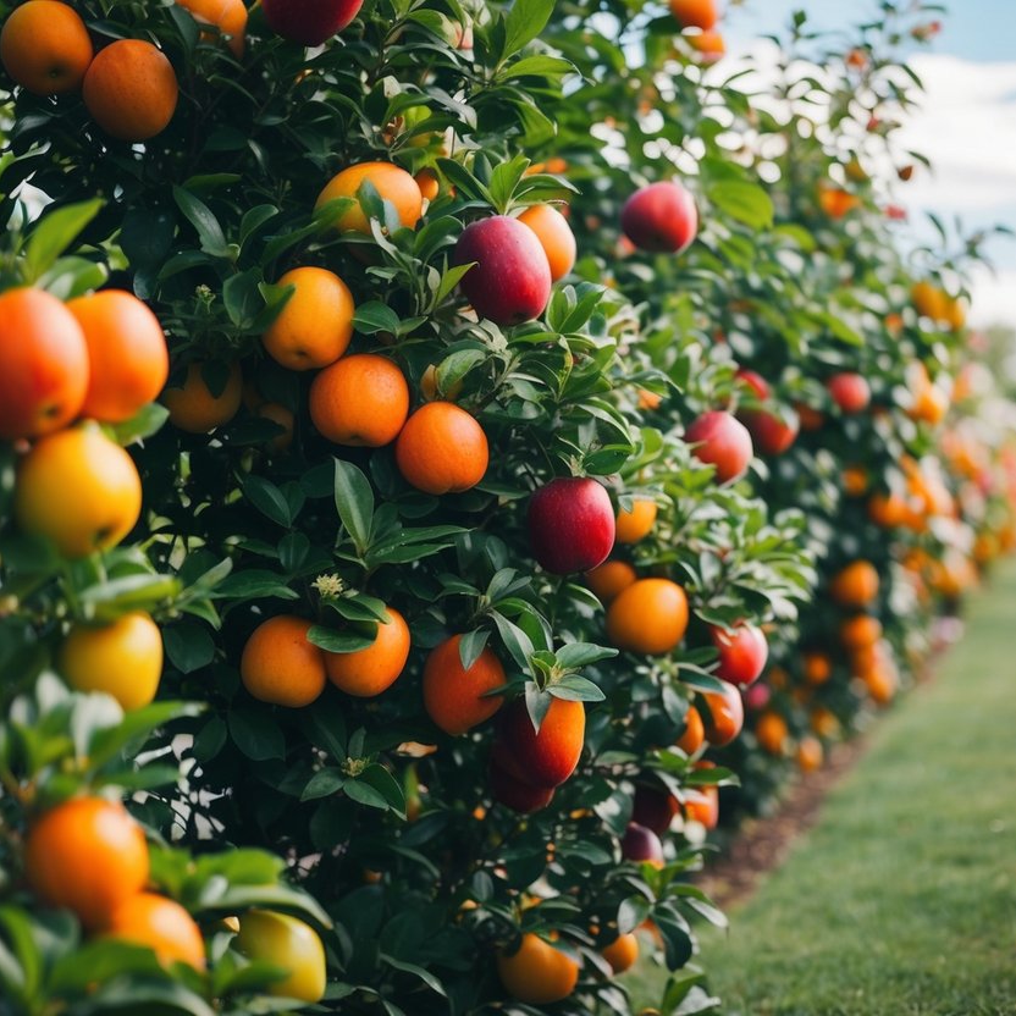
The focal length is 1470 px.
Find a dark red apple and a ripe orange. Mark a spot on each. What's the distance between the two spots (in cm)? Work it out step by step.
Dark red apple: pixel (503, 270), depth ≈ 97.2 cm
Ripe orange: pixel (21, 364), depth ≈ 72.1 cm
Difference across the image ≈ 25.2 cm
Depth difference = 97.2 - 72.1 = 25.1 cm
Straight-line distance = √(difference across the image² + depth difference²) = √(25.2² + 25.1²) = 35.6 cm
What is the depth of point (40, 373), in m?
0.725
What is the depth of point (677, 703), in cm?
113.9
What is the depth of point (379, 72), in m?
1.042
